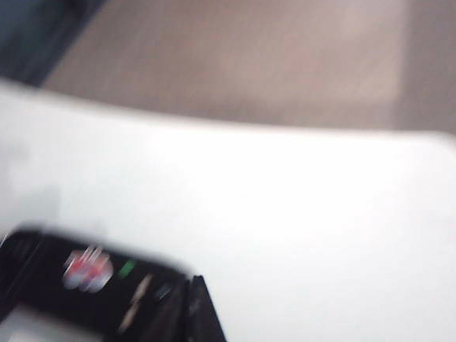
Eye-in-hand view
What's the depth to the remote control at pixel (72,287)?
34.0 cm
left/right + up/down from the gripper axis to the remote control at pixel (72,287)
Left: 13.9 cm / down: 20.5 cm
